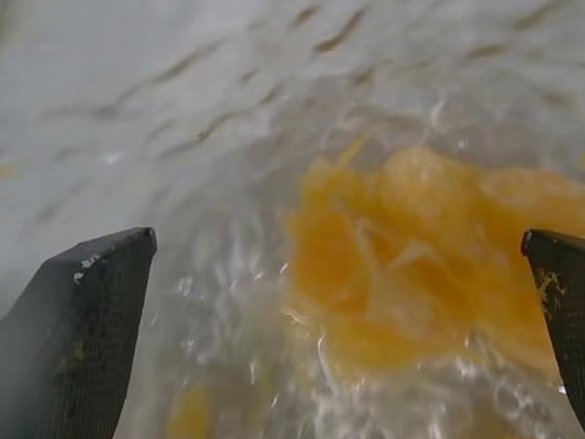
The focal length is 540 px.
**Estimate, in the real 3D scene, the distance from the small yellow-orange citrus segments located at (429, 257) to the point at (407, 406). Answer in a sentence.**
The segment joining the small yellow-orange citrus segments located at (429, 257) and the point at (407, 406) has a length of 1.2 inches.

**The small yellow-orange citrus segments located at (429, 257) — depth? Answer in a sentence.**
The depth of the small yellow-orange citrus segments located at (429, 257) is 4.5 inches.

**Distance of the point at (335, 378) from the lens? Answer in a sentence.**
In this image, the depth of the point at (335, 378) is roughly 4.5 inches.

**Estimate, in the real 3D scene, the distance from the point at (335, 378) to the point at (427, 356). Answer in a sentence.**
Measured in 3D, the distance from the point at (335, 378) to the point at (427, 356) is 0.8 inches.

